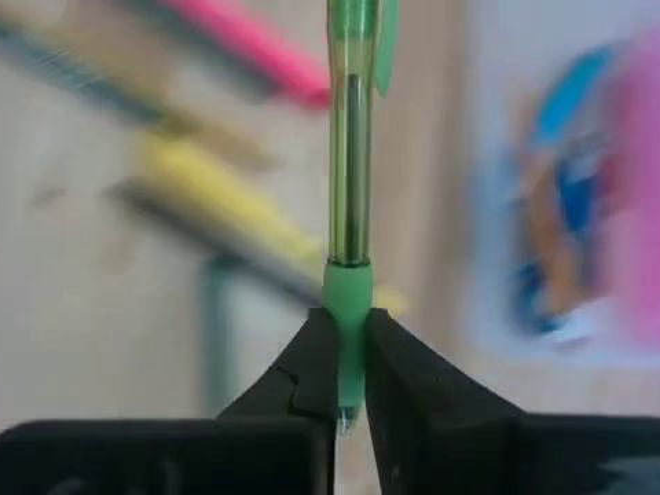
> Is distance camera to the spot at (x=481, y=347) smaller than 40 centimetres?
Yes
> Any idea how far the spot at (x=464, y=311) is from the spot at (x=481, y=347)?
2.2 centimetres
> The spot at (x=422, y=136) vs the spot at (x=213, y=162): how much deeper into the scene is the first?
4.6 centimetres
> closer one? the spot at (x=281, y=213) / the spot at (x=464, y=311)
The spot at (x=281, y=213)
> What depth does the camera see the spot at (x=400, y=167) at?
22.9 centimetres
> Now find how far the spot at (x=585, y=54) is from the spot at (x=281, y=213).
21.7 centimetres
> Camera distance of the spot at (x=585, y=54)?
27.8 centimetres
